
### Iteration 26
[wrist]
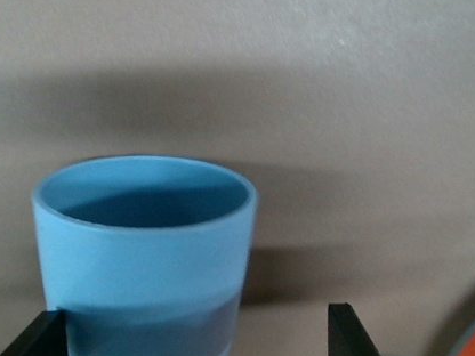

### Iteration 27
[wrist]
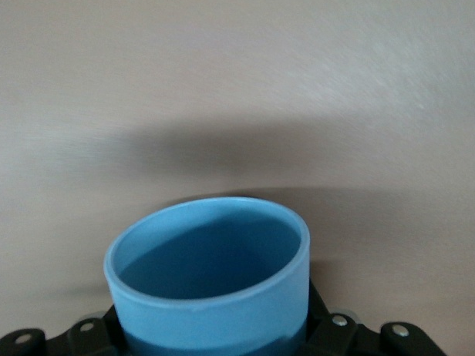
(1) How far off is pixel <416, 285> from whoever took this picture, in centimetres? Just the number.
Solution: 15.6
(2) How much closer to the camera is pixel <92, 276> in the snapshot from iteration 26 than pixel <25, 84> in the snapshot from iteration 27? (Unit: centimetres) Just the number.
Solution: 2.4
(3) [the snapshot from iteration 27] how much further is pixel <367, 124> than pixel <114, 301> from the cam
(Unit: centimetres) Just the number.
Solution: 3.8
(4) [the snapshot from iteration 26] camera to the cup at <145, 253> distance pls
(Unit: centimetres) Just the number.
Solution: 13.8
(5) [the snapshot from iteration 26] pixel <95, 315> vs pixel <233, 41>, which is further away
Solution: pixel <233, 41>
